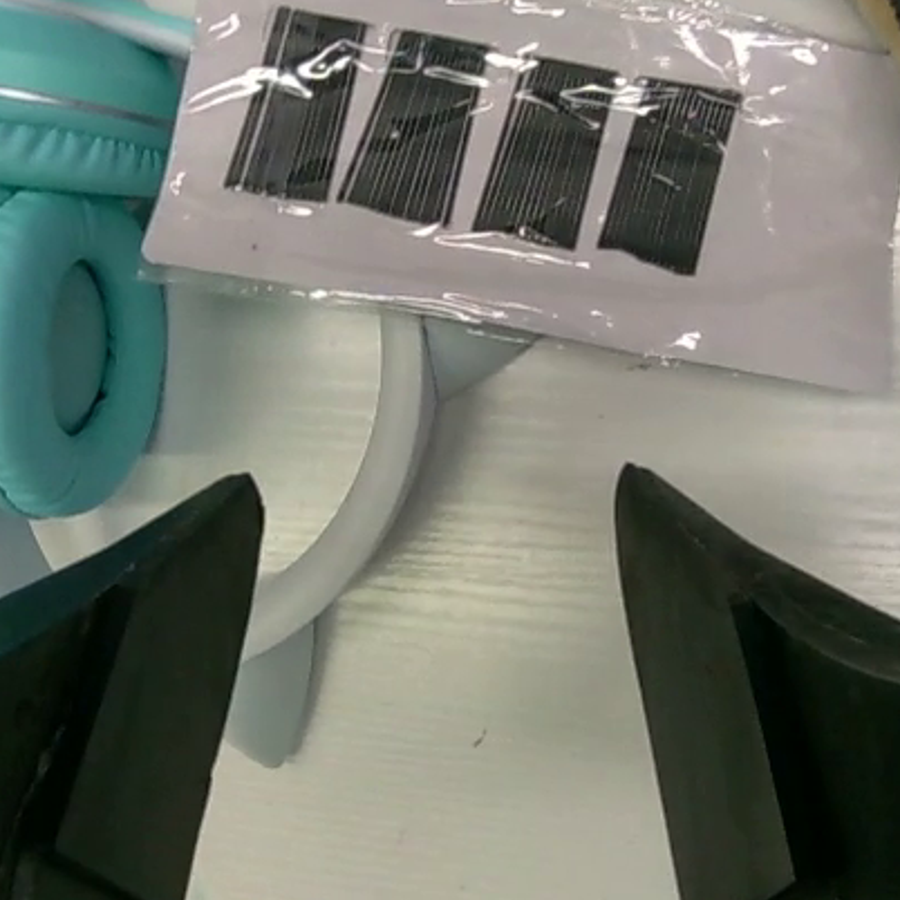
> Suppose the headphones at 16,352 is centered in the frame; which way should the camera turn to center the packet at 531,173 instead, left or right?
right
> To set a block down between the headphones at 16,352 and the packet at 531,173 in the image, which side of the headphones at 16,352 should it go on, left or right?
right
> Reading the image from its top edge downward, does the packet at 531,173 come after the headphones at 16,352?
no
